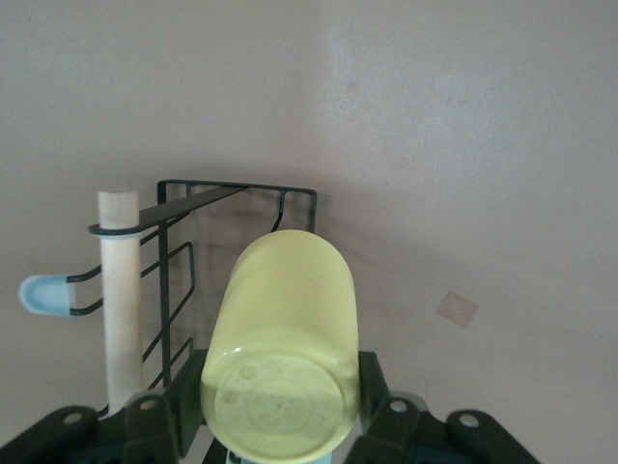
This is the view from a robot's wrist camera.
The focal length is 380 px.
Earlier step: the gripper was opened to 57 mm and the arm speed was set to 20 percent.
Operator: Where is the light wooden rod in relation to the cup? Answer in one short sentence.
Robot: The wooden rod is to the left of the cup.
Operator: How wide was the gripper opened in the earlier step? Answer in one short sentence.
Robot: The gripper was opened to 57 mm.
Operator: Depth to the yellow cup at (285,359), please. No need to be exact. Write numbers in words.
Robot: Twelve centimetres.
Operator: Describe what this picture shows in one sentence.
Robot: A black gripper is at a pale yellow cup beside a dark wire rack with a light wooden rod, on a plain pale surface.
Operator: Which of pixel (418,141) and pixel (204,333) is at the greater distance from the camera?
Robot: Pixel (204,333).
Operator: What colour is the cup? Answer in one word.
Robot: Yellow
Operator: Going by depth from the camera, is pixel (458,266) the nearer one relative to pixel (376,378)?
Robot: No.
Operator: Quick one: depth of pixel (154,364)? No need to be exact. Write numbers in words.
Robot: Thirty-five centimetres.
